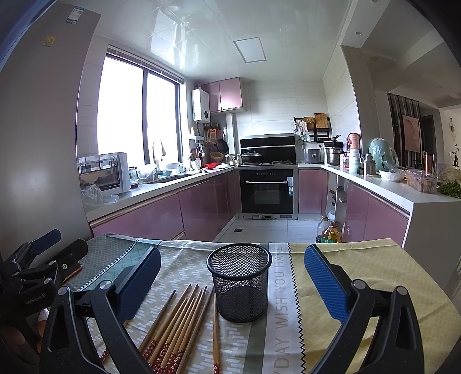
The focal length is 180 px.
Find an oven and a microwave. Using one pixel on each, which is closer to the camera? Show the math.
Oven: pixel (268, 188), depth ≈ 245.8 cm
Microwave: pixel (106, 170), depth ≈ 80.3 cm
Depths: 80.3 < 245.8
Closer to the camera: microwave
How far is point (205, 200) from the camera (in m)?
1.710
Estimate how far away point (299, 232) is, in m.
2.048
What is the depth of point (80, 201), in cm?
46.8
